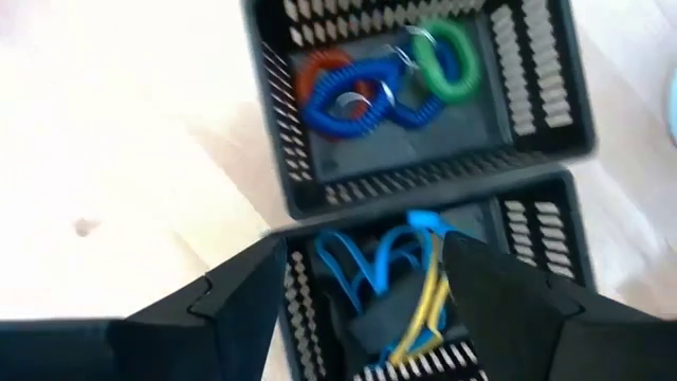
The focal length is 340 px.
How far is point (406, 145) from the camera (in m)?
0.217
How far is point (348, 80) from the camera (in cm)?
19.8
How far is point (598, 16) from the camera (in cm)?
22.1
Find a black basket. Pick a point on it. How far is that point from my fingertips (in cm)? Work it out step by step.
Where the fingertips would meet: at (370, 247), depth ≈ 10.9 cm
Black basket: at (520, 127), depth ≈ 20.7 cm
Forward = object depth − fingertip depth = 20.7 − 10.9 = 9.8 cm
Right of the fingertips ≈ 10.1 cm
Down from the fingertips ≈ -5.5 cm
Distance = √(forward² + right² + down²) = √(9.8² + 10.1² + (-5.5)²) = 15.1 cm
